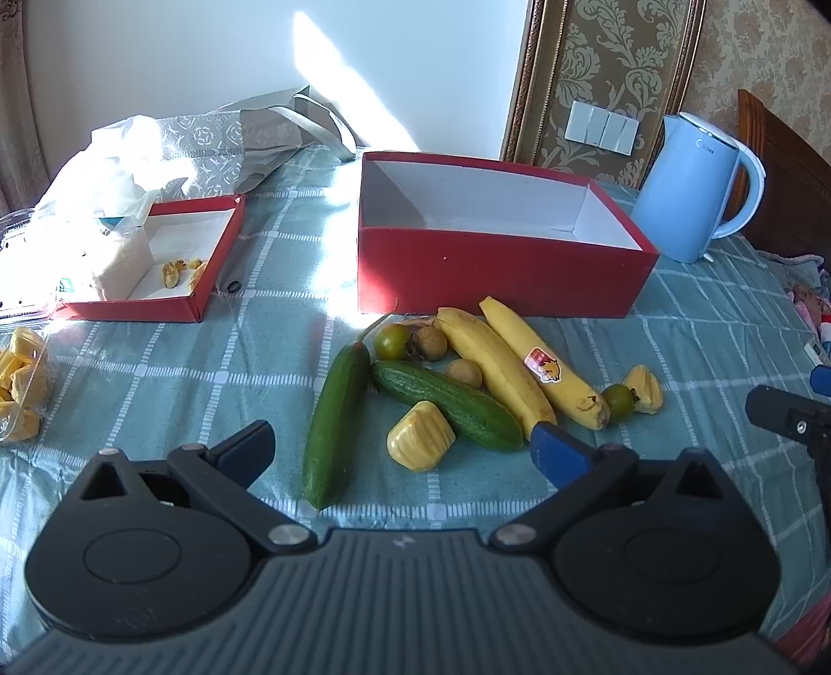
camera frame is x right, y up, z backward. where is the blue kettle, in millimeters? (439, 211, -455)
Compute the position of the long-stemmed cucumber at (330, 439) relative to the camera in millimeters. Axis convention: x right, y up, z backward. (-48, -74, -250)
